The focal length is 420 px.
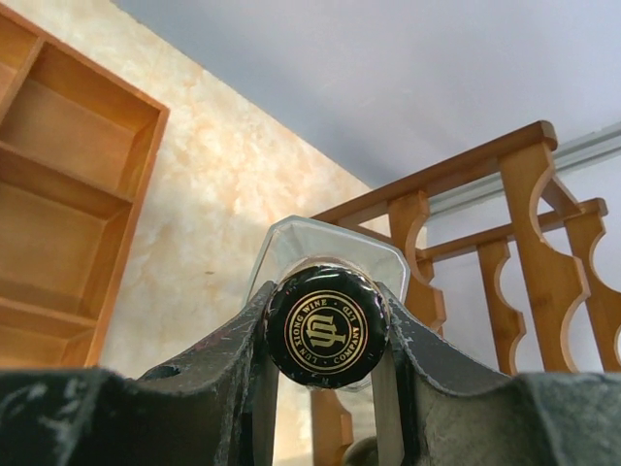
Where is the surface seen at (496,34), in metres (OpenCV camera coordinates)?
(0.198, -0.212, 0.433)

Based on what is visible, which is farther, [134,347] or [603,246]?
[603,246]

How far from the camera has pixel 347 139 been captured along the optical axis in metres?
0.606

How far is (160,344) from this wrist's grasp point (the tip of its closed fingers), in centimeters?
22.4

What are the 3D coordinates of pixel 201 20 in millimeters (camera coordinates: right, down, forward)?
(-114, -223, 450)

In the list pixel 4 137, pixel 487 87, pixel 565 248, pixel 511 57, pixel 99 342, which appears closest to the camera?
pixel 99 342

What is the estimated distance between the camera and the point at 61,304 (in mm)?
285

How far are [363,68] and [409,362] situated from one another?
471 millimetres

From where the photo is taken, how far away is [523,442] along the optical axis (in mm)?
31

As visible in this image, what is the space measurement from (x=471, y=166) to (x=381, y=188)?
0.088m

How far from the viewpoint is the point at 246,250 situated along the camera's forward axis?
1.349 ft

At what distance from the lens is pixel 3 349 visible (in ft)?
0.845

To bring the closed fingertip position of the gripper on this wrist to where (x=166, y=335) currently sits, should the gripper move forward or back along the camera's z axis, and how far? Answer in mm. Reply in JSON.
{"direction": "forward", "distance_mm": 183}

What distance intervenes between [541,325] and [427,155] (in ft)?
1.287

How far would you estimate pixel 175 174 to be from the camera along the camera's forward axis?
1.248 feet

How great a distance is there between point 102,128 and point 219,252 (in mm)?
138

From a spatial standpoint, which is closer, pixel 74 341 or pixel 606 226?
pixel 74 341

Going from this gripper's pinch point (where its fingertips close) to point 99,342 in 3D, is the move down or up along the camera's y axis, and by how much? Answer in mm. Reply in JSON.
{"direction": "down", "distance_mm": 42}

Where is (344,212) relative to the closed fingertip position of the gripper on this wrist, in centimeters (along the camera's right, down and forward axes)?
(2.9, -4.3, 28.2)

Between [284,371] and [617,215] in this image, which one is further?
[617,215]

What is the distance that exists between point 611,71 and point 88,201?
0.548m

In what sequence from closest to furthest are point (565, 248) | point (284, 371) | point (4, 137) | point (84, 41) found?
point (284, 371) → point (4, 137) → point (84, 41) → point (565, 248)

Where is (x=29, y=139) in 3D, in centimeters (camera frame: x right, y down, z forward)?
(-19.3, -6.4, 30.2)

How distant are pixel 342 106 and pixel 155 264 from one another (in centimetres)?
32.5

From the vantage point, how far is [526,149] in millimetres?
313

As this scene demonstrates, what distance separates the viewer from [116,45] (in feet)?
1.234

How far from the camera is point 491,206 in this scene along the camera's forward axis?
0.647 m
